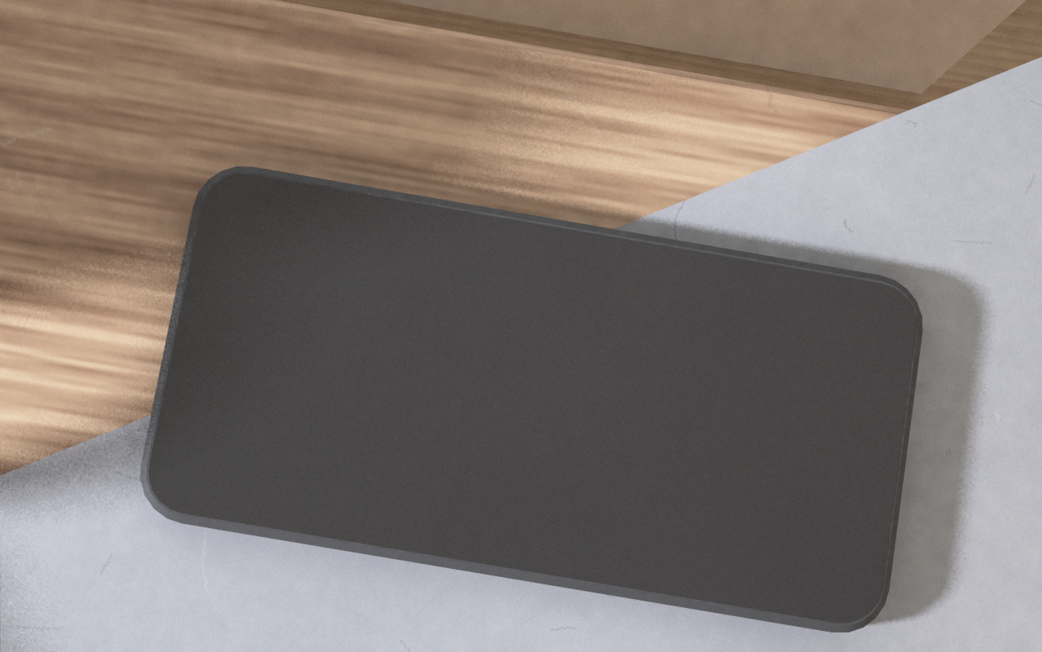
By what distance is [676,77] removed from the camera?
290 mm

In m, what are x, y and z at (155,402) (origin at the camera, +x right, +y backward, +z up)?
(-0.071, -0.269, -0.015)

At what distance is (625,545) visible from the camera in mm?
269

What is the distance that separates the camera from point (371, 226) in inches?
10.80

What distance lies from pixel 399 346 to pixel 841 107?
10.6 cm

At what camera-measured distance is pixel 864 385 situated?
27.5cm

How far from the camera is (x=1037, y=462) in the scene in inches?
11.12

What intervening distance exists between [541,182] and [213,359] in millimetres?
76

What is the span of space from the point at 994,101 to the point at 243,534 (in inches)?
7.07

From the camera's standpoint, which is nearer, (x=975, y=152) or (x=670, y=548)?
(x=670, y=548)

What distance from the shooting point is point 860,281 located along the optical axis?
0.909 ft

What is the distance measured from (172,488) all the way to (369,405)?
0.041m

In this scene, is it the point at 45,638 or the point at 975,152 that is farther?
the point at 975,152

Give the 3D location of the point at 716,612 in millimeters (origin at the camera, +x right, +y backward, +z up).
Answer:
(38, -269, -56)

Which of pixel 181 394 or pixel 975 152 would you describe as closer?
pixel 181 394

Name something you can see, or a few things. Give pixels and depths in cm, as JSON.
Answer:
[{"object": "phone", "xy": [535, 400], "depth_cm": 27.1}]

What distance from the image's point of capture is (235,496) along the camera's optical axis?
267 mm

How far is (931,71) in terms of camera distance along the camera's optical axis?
0.902 m
